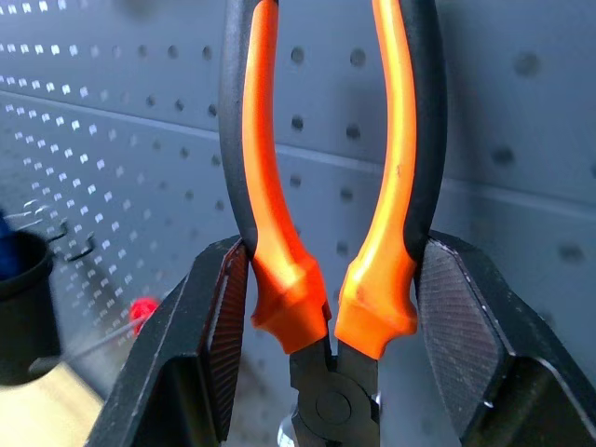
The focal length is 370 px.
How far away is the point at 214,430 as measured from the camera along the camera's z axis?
6.8 centimetres

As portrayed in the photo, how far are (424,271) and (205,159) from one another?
140 millimetres

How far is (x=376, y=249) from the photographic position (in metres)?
0.083

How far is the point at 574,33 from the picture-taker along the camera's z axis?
3.71 inches

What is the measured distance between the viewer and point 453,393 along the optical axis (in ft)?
0.238

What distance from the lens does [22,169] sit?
1.149ft

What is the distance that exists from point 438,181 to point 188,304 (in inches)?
2.25

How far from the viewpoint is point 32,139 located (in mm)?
316

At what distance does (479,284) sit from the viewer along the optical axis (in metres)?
0.069

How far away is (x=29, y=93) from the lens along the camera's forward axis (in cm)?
29.0

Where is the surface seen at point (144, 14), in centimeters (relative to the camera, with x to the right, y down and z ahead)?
(-7.4, -10.5, 18.2)

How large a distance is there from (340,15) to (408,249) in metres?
0.088

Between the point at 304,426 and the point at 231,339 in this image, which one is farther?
the point at 304,426

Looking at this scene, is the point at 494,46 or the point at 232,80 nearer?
the point at 232,80

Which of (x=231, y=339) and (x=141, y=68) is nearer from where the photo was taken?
(x=231, y=339)

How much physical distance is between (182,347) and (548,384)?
58mm

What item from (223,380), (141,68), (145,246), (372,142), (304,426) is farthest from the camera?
(145,246)

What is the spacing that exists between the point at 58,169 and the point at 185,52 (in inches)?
7.88

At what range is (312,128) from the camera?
149mm

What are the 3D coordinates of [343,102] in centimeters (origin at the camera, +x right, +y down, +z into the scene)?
(1.9, -4.5, 13.7)

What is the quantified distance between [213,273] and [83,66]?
22.5cm

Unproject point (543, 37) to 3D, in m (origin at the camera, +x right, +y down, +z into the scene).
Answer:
(0.067, -0.050, 0.098)

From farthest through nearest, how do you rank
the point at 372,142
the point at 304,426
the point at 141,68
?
the point at 141,68, the point at 372,142, the point at 304,426
